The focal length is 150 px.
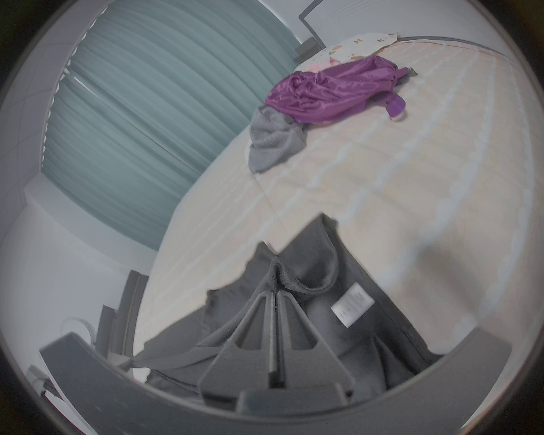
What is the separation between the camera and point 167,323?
0.282m

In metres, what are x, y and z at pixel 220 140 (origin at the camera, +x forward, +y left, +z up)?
(1.354, 0.524, 0.781)

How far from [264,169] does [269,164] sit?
2.0cm

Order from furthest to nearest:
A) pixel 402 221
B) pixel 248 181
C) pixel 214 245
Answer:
1. pixel 248 181
2. pixel 214 245
3. pixel 402 221

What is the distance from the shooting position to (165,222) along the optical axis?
1.847 meters

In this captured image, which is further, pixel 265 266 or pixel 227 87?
pixel 227 87

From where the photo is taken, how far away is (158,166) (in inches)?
52.83

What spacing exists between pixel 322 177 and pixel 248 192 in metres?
0.183

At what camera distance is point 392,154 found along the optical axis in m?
0.141

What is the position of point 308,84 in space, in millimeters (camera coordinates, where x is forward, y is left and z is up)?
(242, -78, 284)

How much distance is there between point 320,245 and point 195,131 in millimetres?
1619

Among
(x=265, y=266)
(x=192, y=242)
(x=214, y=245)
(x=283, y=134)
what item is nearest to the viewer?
(x=265, y=266)

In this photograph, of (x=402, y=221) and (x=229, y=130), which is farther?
(x=229, y=130)

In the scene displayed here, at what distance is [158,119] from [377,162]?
1.773 meters

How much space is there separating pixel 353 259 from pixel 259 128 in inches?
12.36

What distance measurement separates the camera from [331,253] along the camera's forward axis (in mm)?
123

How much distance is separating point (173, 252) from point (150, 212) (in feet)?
5.708

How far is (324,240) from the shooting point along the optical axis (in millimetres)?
130

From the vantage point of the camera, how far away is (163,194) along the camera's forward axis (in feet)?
5.153

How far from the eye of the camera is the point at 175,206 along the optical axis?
1.711 m

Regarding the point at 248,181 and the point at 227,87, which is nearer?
the point at 248,181

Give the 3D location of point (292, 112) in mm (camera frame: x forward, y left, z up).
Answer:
(263, -44, 215)

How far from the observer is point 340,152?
20.2 cm
